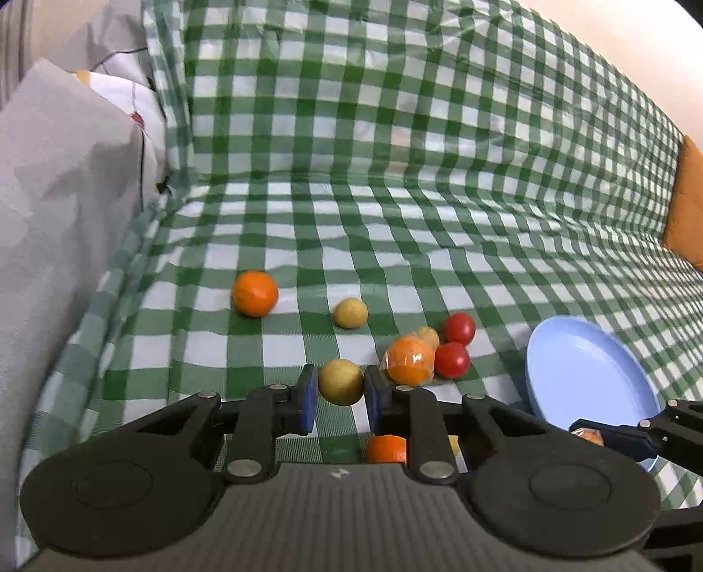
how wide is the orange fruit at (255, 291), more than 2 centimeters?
Yes.

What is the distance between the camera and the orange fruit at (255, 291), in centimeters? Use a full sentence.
The distance between the lens and the orange fruit at (255, 291) is 26.3 centimeters.

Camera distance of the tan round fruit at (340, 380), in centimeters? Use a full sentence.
The depth of the tan round fruit at (340, 380) is 13.5 centimeters.

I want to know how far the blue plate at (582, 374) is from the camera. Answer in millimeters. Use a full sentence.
From where the picture was taken, the blue plate at (582, 374) is about 273 millimeters away.

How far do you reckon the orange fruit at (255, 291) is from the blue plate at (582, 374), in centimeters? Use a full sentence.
The 3D distance between the orange fruit at (255, 291) and the blue plate at (582, 374) comes to 34.1 centimeters.

